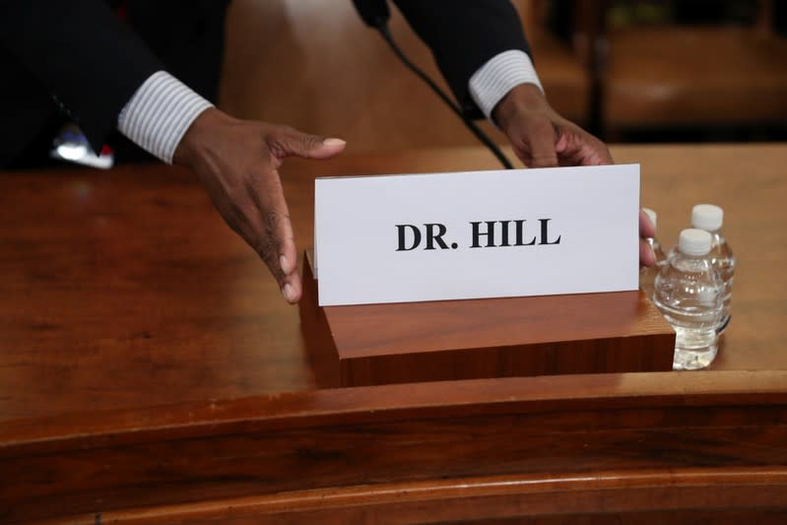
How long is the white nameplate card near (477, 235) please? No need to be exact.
26 centimeters
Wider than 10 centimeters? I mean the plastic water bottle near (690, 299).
nope
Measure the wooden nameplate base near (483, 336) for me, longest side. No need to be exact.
29 centimeters
